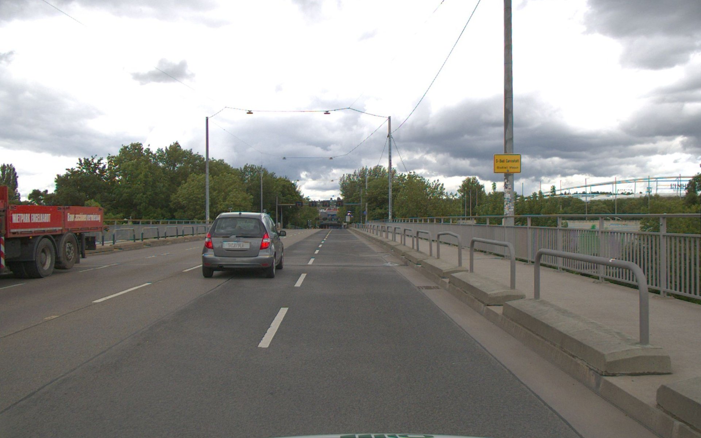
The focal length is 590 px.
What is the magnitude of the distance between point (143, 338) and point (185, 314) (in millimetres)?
1772

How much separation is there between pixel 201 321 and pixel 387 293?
4.38 metres

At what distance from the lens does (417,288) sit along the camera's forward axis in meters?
12.4

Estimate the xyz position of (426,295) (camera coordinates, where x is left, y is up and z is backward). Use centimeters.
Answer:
(-148, -142, -1152)

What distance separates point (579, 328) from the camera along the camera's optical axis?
620 centimetres

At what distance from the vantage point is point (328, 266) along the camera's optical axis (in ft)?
58.7

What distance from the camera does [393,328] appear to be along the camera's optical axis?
8.02 m

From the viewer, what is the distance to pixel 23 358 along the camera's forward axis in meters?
6.12

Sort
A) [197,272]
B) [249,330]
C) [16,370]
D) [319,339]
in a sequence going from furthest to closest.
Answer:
1. [197,272]
2. [249,330]
3. [319,339]
4. [16,370]

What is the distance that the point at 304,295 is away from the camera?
37.2 feet

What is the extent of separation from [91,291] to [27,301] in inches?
57.2

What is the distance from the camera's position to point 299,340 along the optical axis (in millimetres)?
7153

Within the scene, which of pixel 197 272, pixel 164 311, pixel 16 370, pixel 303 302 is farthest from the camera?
pixel 197 272

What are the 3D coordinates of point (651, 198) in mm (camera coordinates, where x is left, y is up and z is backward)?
(-31989, 2089, -62374)

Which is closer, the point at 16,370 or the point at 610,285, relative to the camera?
the point at 16,370

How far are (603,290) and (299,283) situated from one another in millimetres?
6302

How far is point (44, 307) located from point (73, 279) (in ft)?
16.7

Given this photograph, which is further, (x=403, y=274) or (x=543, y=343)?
(x=403, y=274)

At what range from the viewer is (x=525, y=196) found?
205 ft

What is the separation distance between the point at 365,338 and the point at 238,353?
68.2 inches

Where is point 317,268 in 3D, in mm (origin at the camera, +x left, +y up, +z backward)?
(947, -1370, -16996)

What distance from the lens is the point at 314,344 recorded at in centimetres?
698

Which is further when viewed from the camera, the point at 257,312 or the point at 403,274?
the point at 403,274
